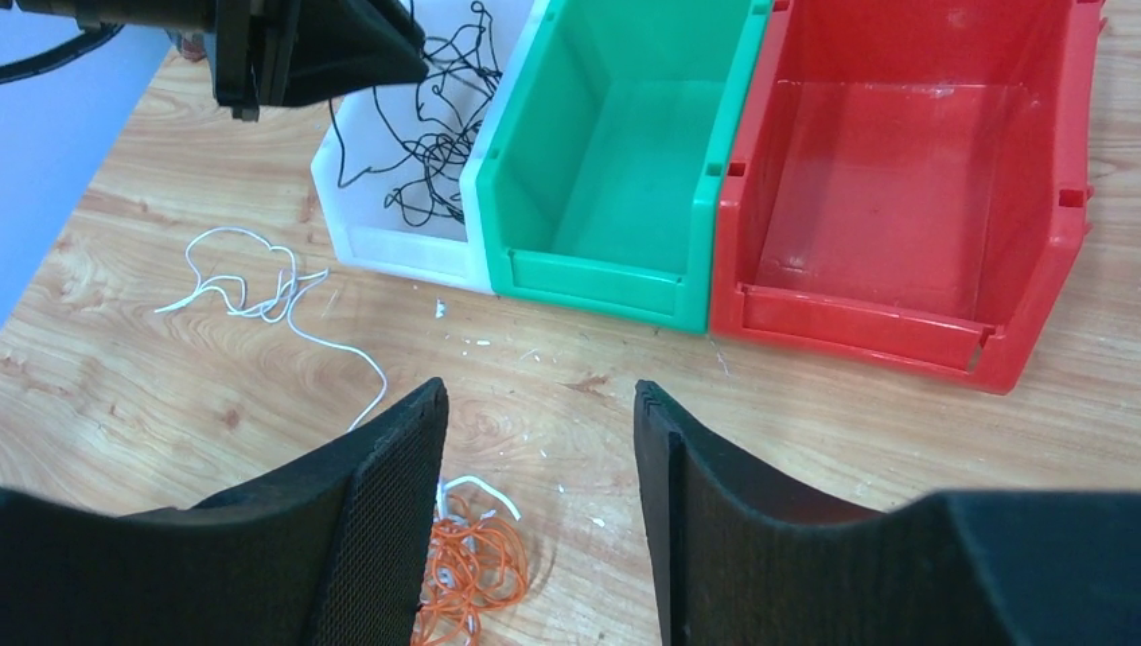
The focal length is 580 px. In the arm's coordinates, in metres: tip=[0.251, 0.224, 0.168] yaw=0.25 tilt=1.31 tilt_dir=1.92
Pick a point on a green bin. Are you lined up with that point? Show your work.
Green bin: pixel (611, 140)
Spot straight below the gripper: (665, 483)
Offset right in the image ≈ -0.018 m
Offset up in the image ≈ 0.211 m
Image right, in the arm's axes = (cos(yaw), sin(yaw)) = (cos(0.25), sin(0.25)) = (0.969, 0.247)
Image up, in the arm's axes = (-sin(yaw), cos(yaw)) = (-0.247, 0.969)
Move = offset right · image right + offset up · image up = -0.018 · (0.969, 0.247) + 0.211 · (-0.247, 0.969) = (-0.070, 0.200) m
Goal = tip + move = (0.251, 0.224) + (-0.070, 0.200) = (0.181, 0.424) m
Distance to move = √((-0.070)² + 0.200²) = 0.212 m
Lined up (within 0.02 m)? 0.212 ≥ 0.02, so no
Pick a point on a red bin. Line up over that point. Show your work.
Red bin: pixel (900, 214)
Spot straight below the gripper: (665, 483)
Offset right in the image ≈ 0.129 m
Offset up in the image ≈ 0.124 m
Image right, in the arm's axes = (cos(yaw), sin(yaw)) = (cos(0.25), sin(0.25)) = (0.969, 0.247)
Image up, in the arm's axes = (-sin(yaw), cos(yaw)) = (-0.247, 0.969)
Move = offset right · image right + offset up · image up = 0.129 · (0.969, 0.247) + 0.124 · (-0.247, 0.969) = (0.094, 0.152) m
Goal = tip + move = (0.251, 0.224) + (0.094, 0.152) = (0.345, 0.376) m
Distance to move = √(0.094² + 0.152²) = 0.179 m
Lined up to begin with (within 0.02 m)? 0.179 ≥ 0.02, so no
